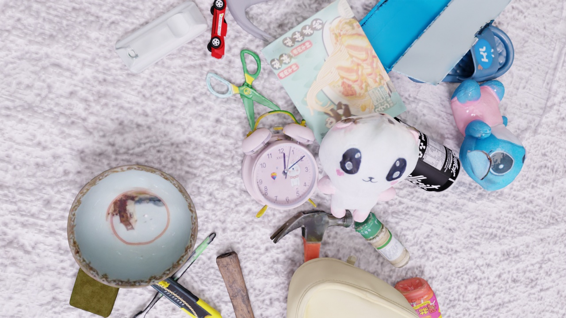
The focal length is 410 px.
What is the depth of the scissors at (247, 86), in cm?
62.5
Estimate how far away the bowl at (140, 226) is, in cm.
55.8
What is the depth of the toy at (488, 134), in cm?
67.8
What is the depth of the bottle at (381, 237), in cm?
68.8
